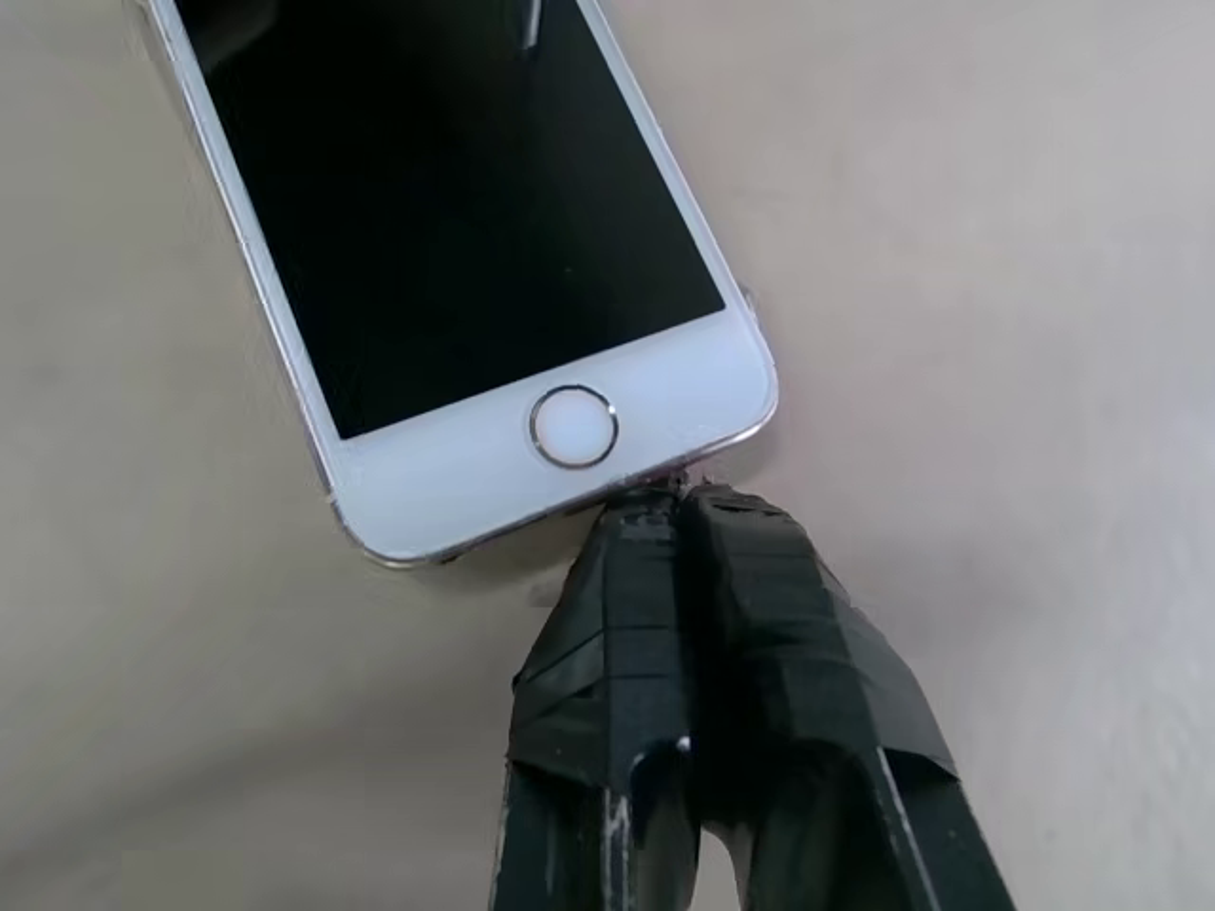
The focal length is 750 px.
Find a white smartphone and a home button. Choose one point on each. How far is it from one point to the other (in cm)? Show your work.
White smartphone: at (517, 333), depth ≈ 9.6 cm
Home button: at (576, 427), depth ≈ 9.5 cm
Gap across the image ≈ 1.4 cm
Depth gap = 9.6 − 9.5 = 0.1 cm
Straight-line distance = √(gap across the image² + depth gap²) = √(1.4² + 0.1²) = 1.4 cm
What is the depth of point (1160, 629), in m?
0.110
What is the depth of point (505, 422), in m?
0.093
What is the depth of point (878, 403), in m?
0.110
